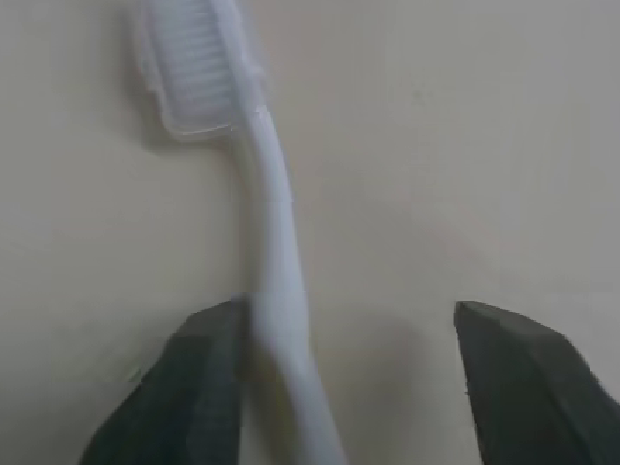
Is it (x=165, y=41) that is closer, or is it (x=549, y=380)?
(x=549, y=380)

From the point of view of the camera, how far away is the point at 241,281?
102mm

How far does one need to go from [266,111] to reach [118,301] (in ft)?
0.14

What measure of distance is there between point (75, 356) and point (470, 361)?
6.7 centimetres

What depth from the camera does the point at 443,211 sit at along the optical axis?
0.11m

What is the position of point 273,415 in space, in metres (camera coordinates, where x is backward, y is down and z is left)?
(-0.092, 0.031, 0.006)

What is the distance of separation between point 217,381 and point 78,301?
0.125 ft

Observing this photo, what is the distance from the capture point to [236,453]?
0.242 feet

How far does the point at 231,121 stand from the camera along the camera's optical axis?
105mm

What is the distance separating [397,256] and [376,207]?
0.034 feet

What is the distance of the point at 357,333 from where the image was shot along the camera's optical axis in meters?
0.10

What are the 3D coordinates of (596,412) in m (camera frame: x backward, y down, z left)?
(-0.062, 0.021, -0.033)

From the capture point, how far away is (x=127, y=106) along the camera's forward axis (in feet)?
0.36

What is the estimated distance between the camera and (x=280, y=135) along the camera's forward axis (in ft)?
0.36

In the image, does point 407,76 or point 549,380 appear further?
point 407,76

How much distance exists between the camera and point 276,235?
3.95 inches

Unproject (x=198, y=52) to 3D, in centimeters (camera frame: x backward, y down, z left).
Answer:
(-10.6, -3.4, 2.1)

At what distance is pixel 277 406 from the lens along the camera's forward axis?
0.302 feet

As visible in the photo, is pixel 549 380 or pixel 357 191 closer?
pixel 549 380

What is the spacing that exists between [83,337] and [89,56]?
0.06 metres

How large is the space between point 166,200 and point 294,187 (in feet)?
0.08
